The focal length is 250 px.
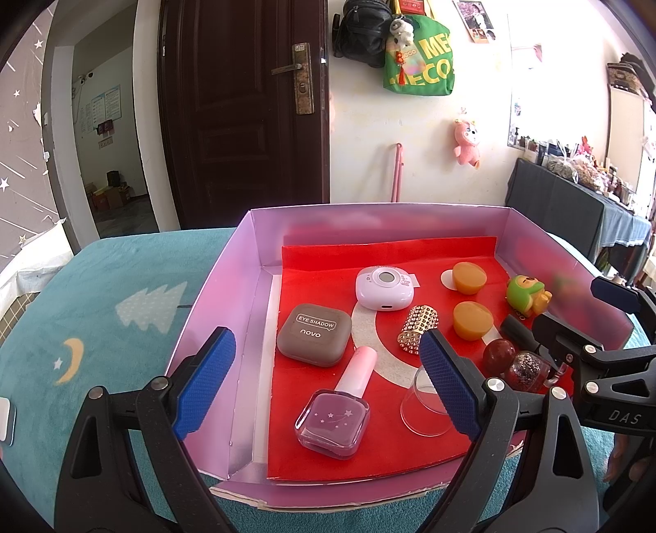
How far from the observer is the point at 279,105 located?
28.90 inches

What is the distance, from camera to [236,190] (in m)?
0.976

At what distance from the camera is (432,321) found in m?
0.172

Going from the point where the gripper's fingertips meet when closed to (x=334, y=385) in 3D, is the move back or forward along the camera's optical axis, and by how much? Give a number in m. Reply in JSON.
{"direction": "forward", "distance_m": 0.023}

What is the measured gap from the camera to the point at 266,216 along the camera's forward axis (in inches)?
9.43

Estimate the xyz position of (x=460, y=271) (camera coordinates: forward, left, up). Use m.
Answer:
(0.225, -0.133, -0.010)

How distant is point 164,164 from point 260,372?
1307 millimetres

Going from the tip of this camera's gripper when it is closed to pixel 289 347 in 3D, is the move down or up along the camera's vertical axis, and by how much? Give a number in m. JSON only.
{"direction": "down", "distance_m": 0.025}

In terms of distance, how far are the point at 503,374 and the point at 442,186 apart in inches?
48.83

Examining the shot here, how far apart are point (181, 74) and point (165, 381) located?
47.46 inches

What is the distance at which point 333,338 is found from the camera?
0.551 ft

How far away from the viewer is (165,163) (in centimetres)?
103.7

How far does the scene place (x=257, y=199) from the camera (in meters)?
0.973

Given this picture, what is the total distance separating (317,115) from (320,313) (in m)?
0.748

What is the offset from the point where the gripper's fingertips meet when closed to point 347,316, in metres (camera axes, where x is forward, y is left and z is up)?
(0.058, -0.017, -0.007)

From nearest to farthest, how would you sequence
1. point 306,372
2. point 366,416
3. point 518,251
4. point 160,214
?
point 366,416 → point 306,372 → point 518,251 → point 160,214

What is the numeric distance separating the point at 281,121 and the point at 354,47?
0.449 meters

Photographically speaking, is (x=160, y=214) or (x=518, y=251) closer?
(x=518, y=251)

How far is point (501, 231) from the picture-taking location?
26.0 cm

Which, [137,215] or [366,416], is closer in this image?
[366,416]

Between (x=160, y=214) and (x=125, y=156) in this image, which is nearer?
(x=160, y=214)

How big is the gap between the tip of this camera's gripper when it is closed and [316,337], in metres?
0.043

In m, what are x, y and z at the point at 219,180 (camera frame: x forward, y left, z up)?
(0.969, 0.448, 0.343)

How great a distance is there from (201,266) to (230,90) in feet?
2.678

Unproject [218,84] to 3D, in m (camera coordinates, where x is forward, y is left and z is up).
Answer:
(0.728, 0.410, 0.677)

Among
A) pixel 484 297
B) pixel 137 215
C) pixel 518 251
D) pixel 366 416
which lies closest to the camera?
pixel 366 416

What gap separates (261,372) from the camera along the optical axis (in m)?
0.162
